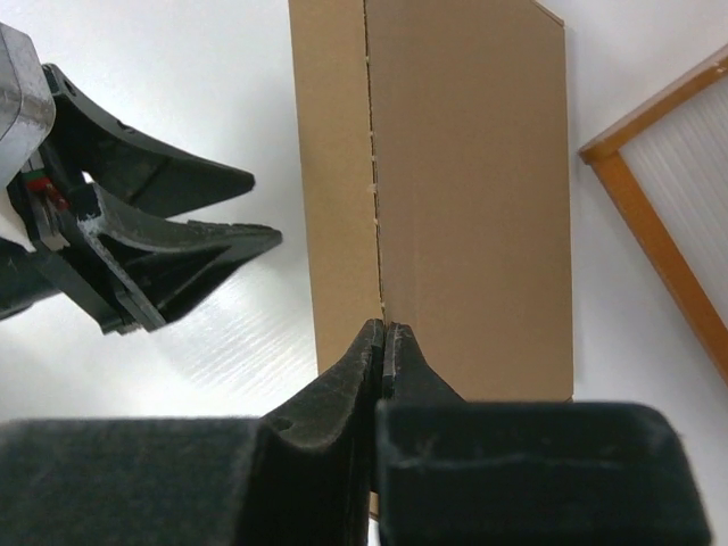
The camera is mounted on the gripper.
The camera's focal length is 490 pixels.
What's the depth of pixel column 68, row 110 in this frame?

22.0 cm

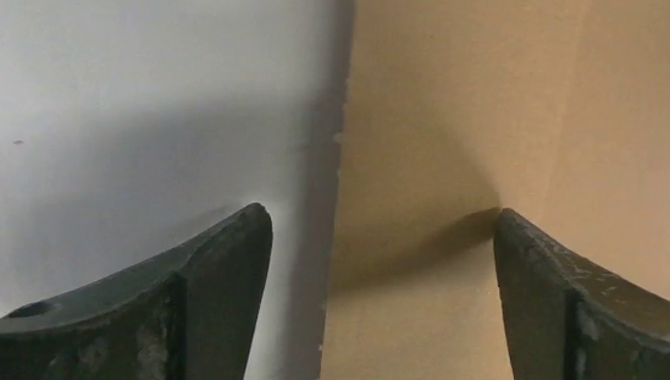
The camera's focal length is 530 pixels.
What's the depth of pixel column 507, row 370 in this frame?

16.5 cm

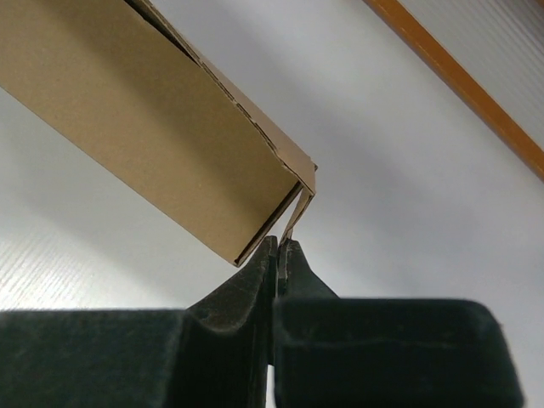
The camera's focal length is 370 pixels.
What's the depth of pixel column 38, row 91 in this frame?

14.9 cm

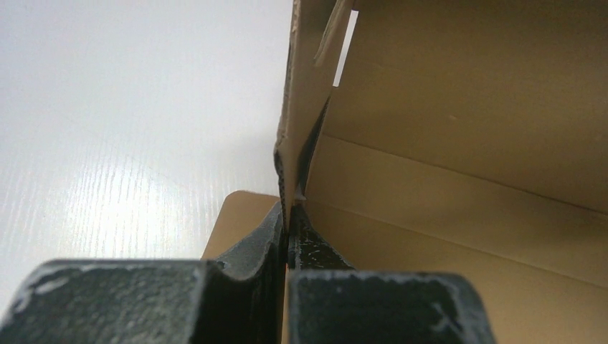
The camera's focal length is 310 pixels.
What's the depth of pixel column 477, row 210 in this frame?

24.9 cm

